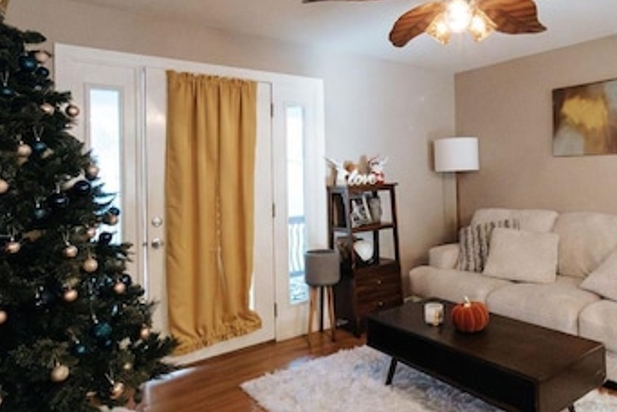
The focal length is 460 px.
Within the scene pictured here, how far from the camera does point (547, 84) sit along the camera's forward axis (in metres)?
3.85

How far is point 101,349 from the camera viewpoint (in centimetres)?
249

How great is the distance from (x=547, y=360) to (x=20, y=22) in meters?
3.45

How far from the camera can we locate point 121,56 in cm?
327

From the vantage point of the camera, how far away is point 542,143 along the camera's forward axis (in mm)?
3981

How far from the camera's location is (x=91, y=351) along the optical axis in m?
2.47

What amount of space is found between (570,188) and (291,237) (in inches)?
98.4

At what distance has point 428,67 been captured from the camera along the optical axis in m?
4.61

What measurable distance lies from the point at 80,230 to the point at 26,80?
0.73 m

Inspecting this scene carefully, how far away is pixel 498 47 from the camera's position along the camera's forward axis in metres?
3.79

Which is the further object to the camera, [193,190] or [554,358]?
[193,190]

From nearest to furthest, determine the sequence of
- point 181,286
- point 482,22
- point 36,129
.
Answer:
point 482,22
point 36,129
point 181,286

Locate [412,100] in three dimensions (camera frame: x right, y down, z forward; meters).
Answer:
(1.10, -1.10, 4.59)

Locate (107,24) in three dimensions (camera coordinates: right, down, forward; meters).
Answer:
(-1.27, -1.20, 3.23)

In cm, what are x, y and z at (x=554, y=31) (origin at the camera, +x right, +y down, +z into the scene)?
(196, -139, 327)

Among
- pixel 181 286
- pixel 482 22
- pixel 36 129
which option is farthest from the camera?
pixel 181 286

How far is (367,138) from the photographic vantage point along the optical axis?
4.33 meters

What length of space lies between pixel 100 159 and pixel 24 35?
1.05 meters

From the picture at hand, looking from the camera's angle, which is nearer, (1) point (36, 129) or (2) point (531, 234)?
(1) point (36, 129)

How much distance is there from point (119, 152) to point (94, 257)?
3.49 ft

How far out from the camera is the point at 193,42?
3514 millimetres

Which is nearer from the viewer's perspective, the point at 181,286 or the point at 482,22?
the point at 482,22

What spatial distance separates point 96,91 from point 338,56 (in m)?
1.92
